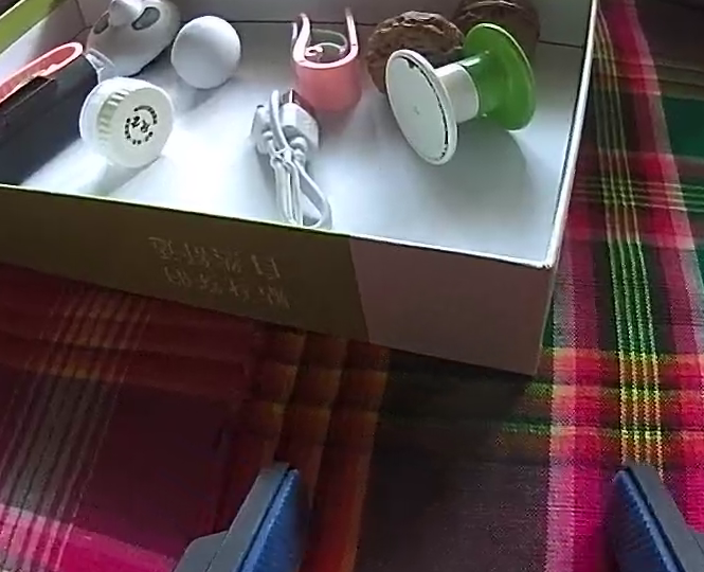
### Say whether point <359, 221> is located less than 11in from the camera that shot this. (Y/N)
Y

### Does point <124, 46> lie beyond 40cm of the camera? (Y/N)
N

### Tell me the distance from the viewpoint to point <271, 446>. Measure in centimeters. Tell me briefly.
Point <271, 446> lies at roughly 13.5cm from the camera.

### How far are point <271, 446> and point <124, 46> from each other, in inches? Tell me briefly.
Point <271, 446> and point <124, 46> sit about 7.0in from each other.

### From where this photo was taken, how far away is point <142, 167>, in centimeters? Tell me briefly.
The depth of point <142, 167> is 20.2cm.

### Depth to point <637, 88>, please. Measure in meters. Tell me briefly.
From the viewpoint of this photo, point <637, 88> is 0.203m away.

